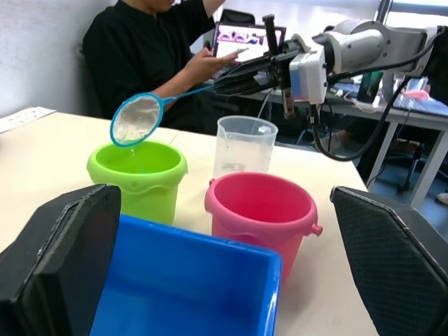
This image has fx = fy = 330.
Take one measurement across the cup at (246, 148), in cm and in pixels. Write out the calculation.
Physical span ≈ 9.6 cm
Edge pixels: (216, 146), (272, 150)
Apparent span = √((272 − 216)² + (150 − 146)²) = 56 px
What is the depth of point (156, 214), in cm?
39.0
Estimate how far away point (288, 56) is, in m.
0.352
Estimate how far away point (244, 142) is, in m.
0.520
